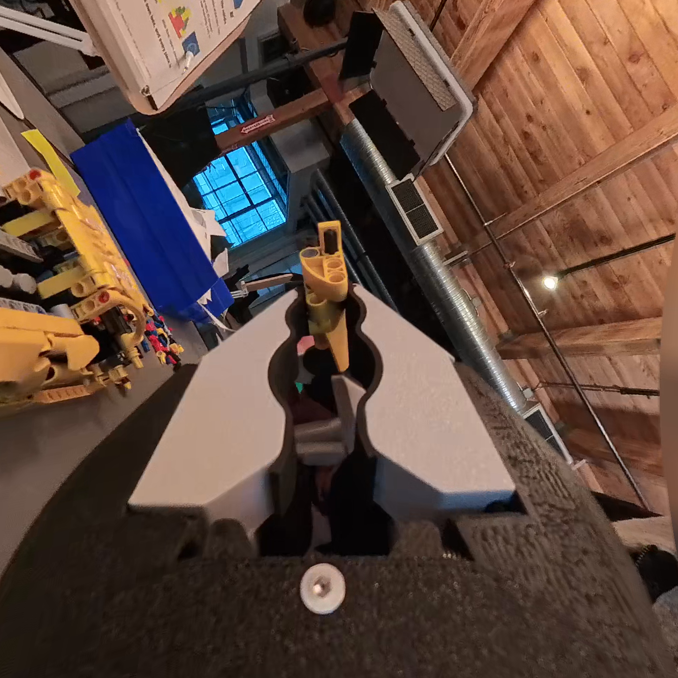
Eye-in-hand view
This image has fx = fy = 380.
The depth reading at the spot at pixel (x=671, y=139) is 2.032 m.
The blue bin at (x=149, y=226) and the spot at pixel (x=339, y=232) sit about 0.510 m from each other.
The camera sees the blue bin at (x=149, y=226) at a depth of 0.543 m.
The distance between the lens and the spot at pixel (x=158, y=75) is 0.440 m.
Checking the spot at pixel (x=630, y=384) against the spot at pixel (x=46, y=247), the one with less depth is the spot at pixel (x=46, y=247).
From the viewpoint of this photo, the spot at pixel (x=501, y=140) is 3.282 m away.
